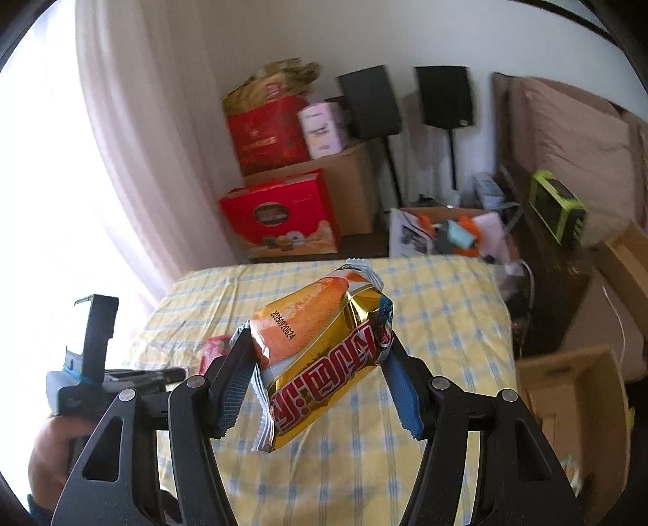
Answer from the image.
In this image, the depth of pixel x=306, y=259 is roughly 0.77 m.
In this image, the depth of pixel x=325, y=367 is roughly 0.09 m.
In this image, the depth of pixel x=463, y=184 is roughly 0.89 m.
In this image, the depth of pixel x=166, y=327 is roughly 0.39 m.
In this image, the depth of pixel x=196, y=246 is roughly 0.62 m.
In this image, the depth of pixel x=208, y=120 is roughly 0.59 m.
